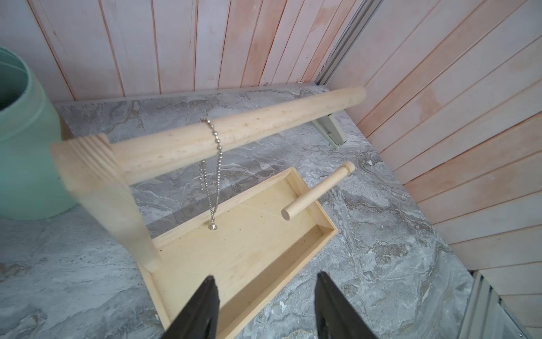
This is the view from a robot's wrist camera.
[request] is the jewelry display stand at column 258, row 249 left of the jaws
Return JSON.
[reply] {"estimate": true}
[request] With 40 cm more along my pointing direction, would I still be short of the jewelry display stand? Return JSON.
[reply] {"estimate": false}
